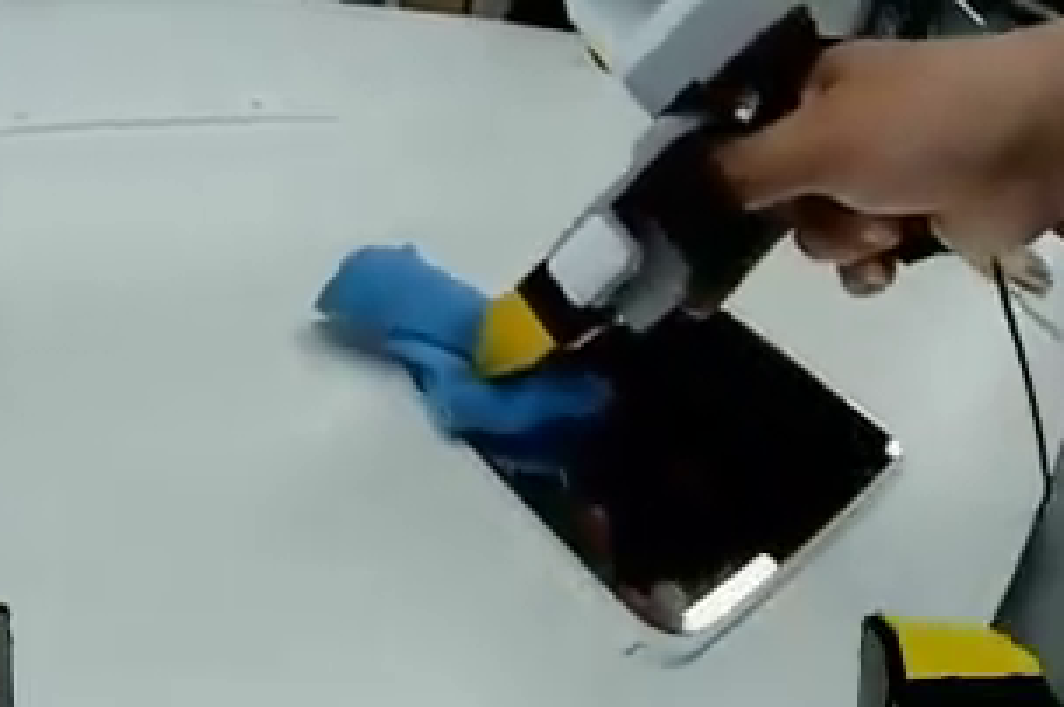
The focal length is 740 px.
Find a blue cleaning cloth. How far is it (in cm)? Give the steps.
Location: (383, 299)
Opposite edges: (336, 269), (569, 436)
Span in the image = sqrt((569 - 336)**2 + (436 - 269)**2) = 287 px
Real span ~ 12.5 cm
Distance = focal length * real span / span in the image = 740 * 12.5 / 287 = 32.2 cm
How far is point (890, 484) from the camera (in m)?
0.329
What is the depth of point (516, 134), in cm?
71.5
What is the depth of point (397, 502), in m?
0.265
